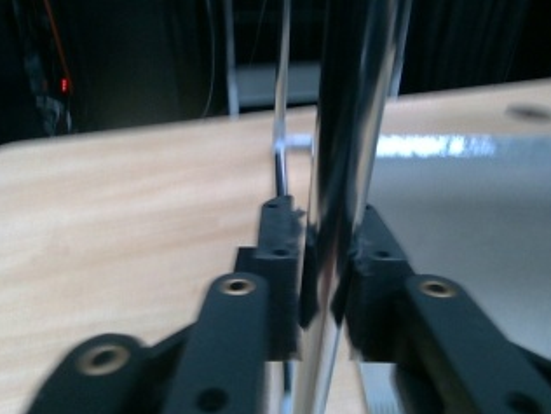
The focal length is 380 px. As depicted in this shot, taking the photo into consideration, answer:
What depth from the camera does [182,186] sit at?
0.291 meters

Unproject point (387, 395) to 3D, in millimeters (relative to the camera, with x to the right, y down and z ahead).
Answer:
(46, 77, 152)

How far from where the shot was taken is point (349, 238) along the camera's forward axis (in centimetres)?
7.8

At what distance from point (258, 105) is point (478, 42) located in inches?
53.84

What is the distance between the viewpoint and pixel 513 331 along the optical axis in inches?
7.10

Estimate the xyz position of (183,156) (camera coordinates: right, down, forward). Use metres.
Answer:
(-0.080, -0.044, 0.334)

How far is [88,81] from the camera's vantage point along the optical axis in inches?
61.73

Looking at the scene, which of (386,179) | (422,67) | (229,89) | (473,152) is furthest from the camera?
(422,67)

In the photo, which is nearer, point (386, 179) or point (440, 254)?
point (440, 254)

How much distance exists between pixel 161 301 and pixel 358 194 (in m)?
0.153

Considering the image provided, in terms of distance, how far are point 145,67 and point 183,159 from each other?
4.099 ft

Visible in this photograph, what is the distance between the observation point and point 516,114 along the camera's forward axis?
16.55 inches

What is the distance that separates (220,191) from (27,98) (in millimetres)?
1152

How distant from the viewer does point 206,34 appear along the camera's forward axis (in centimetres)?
154.7

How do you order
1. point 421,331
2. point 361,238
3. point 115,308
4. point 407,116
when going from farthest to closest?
point 407,116 > point 115,308 > point 361,238 > point 421,331

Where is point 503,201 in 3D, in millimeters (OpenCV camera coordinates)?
(166, -4, 274)

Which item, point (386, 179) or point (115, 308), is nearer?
point (115, 308)

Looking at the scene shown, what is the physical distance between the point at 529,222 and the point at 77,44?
170.0 centimetres

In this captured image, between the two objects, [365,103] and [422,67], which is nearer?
[365,103]

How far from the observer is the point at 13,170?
1.032 feet

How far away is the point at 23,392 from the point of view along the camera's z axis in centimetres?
15.6

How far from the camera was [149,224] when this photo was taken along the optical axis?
0.827 ft

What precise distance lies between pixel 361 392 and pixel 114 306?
0.416 ft
